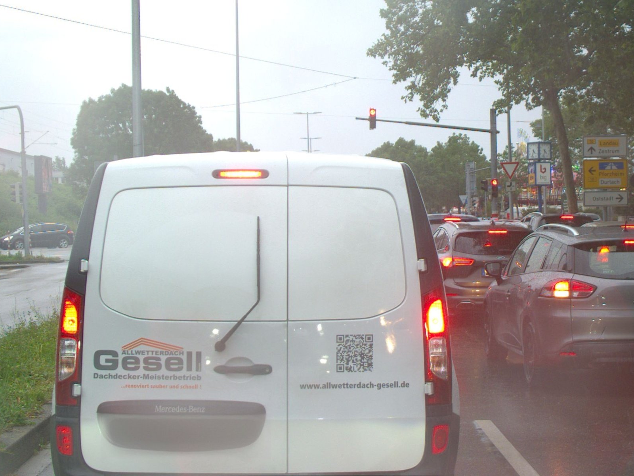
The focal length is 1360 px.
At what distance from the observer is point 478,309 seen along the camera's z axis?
18.1ft

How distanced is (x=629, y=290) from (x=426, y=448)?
6.21 meters

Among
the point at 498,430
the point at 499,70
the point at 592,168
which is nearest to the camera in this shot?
the point at 498,430

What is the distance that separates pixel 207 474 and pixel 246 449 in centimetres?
19

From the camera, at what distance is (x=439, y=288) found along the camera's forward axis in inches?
219

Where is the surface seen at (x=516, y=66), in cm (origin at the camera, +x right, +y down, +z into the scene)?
(800, -683, 5445)

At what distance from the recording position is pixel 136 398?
5.50 meters

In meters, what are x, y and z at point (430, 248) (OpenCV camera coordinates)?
(0.47, 0.04, 5.60)

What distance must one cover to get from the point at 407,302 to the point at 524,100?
158 ft

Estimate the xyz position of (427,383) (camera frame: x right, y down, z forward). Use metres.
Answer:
(0.45, 0.59, 5.53)

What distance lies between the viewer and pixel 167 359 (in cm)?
552

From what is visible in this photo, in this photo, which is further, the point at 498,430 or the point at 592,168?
the point at 592,168

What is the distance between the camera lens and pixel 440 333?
5585mm

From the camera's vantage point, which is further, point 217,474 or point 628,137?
point 628,137

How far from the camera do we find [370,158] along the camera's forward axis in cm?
553

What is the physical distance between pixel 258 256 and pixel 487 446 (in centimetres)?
120

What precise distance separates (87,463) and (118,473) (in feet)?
0.43

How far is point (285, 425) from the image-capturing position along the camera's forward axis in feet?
17.9

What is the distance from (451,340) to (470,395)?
66 cm

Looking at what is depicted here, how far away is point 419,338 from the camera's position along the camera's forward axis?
549 cm

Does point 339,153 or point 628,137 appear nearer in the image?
point 339,153

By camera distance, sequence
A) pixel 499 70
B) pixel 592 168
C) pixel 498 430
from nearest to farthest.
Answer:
pixel 498 430
pixel 592 168
pixel 499 70

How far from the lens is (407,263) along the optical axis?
5.54 m
